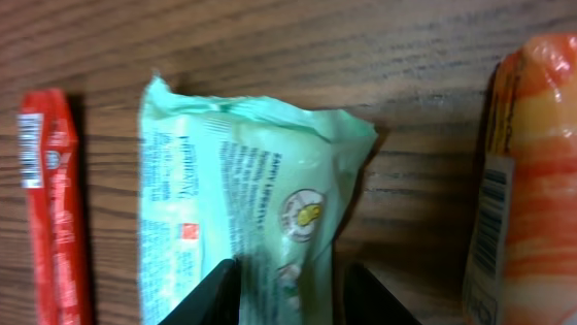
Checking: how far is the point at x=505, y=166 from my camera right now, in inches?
3.0 inches
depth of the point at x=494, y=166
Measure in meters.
0.081 meters
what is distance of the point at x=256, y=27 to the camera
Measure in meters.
0.116 meters
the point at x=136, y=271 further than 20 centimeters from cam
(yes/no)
No
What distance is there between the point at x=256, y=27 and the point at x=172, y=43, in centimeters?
3.5 centimeters
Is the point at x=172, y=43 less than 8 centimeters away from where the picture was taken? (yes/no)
No
